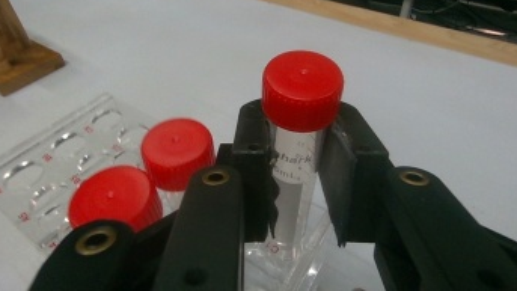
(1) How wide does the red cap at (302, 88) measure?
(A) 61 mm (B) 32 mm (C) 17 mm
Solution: C
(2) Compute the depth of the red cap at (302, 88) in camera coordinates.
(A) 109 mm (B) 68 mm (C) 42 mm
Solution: B
